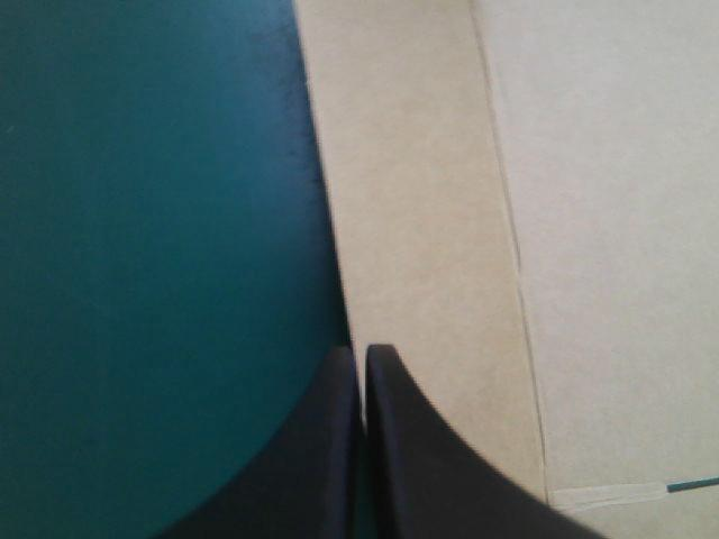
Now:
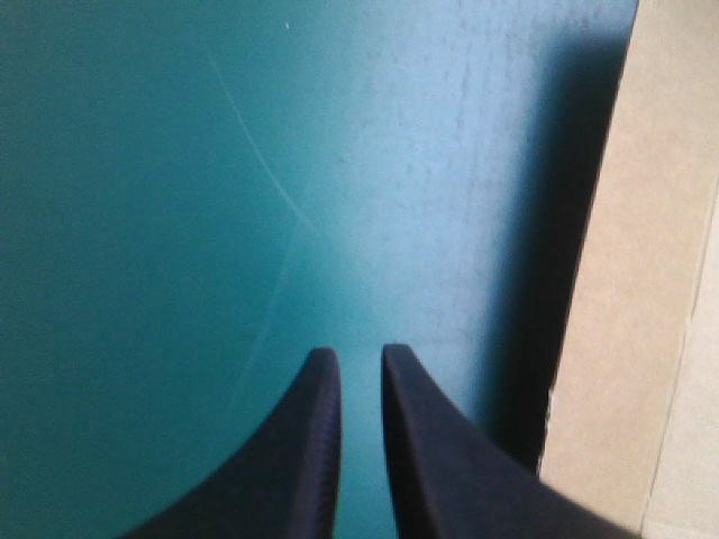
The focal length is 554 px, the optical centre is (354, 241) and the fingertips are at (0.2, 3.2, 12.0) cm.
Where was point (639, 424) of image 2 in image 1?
[496, 401]
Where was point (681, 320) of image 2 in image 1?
[508, 278]
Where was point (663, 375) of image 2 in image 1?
[508, 340]
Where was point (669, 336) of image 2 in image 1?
[497, 300]
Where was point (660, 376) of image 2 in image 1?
[503, 343]
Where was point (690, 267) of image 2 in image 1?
[496, 222]
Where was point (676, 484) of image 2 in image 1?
[568, 444]
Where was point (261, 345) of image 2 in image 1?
[106, 446]
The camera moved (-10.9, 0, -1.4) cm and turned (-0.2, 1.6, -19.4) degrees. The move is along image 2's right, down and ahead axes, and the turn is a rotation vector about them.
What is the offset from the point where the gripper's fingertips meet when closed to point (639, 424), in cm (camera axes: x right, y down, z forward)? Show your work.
In image 1: (496, 401)
Lens distortion: small
Without the rotation = (496, 401) rotated by (0.2, -1.6, 19.4) degrees = (419, 433)
Disparity in x = 419 - 639 = -220 px
Pixels from centre = 419 - 354 = 65 px
Depth = (focal length * move right - pixels from centre * move ahead) / disparity = (554 * (-10.9) - 65 * (-1.4)) / (-220) = (-6038.6 - (-91)) / (-220) = -5947.6 / (-220) = 27.0 cm
Right of the camera ~ 13.7 cm
Down from the camera ~ 8.8 cm
From the fingertips = (right, down, depth) - fingertips = (13.7, 8.8, 27.0) - (0.2, 3.2, 12.0) = (13.5, 5.6, 15.0) cm
Between the fingers? no
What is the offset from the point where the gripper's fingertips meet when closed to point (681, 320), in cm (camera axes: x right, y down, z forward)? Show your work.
In image 1: (508, 278)
Lens distortion: small
Without the rotation = (508, 278) rotated by (0.2, -1.6, 19.4) degrees = (471, 322)
Disparity in x = 471 - 681 = -210 px
Pixels from centre = 471 - 354 = 117 px
Depth = (focal length * move right - pixels from centre * move ahead) / disparity = (554 * (-10.9) - 117 * (-1.4)) / (-210) = (-6038.6 - (-163.8)) / (-210) = -5874.8 / (-210) = 28.0 cm
Right of the camera ~ 16.3 cm
Down from the camera ~ 3.9 cm
From the fingertips = (right, down, depth) - fingertips = (16.3, 3.9, 28.0) - (0.2, 3.2, 12.0) = (16.1, 0.7, 16.0) cm
Between the fingers? no
